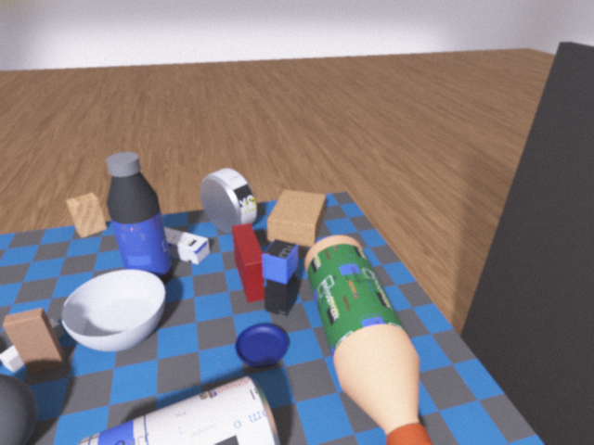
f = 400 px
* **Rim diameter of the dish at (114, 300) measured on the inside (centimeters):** 9
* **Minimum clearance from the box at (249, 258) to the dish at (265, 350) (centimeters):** 4
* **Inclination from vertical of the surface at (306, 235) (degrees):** 0
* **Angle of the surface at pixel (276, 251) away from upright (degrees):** 89
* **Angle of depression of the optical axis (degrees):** 33
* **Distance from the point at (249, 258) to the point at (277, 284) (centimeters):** 4
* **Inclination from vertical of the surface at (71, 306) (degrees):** 11
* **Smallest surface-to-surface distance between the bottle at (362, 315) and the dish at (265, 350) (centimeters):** 4
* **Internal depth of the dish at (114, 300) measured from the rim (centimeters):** 3
